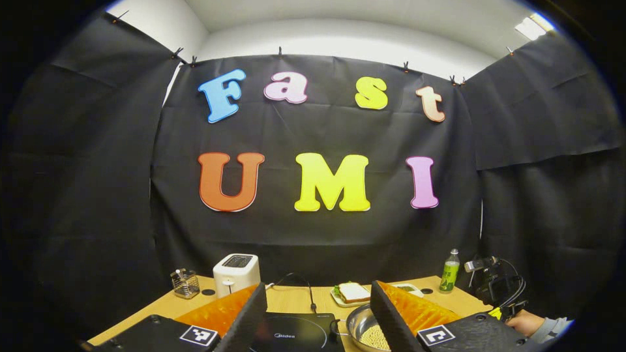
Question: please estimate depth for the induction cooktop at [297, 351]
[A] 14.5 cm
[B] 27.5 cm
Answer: [B] 27.5 cm

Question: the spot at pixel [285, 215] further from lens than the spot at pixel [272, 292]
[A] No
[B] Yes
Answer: [B] Yes

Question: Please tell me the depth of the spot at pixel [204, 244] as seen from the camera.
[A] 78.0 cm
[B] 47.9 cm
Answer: [A] 78.0 cm

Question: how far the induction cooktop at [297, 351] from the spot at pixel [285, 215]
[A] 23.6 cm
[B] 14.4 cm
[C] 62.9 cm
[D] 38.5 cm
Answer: [C] 62.9 cm

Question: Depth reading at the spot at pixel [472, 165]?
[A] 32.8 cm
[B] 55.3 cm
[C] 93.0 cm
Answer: [C] 93.0 cm

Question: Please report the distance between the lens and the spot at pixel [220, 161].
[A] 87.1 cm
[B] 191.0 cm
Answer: [A] 87.1 cm

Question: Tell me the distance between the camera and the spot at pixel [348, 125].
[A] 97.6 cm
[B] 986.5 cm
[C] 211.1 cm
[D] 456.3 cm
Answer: [A] 97.6 cm

